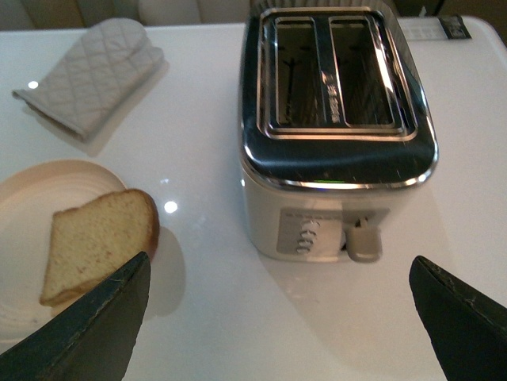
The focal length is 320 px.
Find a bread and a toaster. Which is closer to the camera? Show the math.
Bread: pixel (96, 236), depth ≈ 35.2 cm
Toaster: pixel (338, 144), depth ≈ 23.0 cm
Comparison: 23.0 < 35.2
Answer: toaster
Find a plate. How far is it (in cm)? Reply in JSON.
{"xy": [51, 186], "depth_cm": 42.5}
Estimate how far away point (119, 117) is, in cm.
50.7
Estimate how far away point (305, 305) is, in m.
0.353
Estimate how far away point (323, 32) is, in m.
0.302
